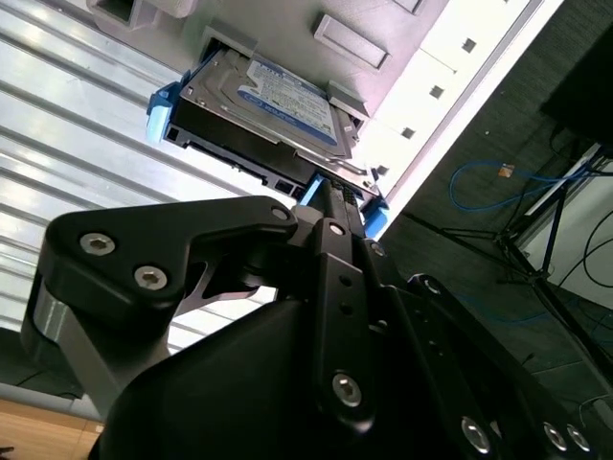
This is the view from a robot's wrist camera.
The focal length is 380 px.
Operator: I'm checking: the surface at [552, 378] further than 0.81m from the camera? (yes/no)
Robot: Yes
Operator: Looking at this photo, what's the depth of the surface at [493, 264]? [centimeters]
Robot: 145.7cm, roughly.
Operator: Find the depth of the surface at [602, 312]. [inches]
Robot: Its depth is about 61.2in.
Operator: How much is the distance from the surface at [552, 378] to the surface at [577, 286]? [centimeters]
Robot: Estimated: 75.3cm.
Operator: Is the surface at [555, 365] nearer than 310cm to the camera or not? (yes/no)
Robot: Yes
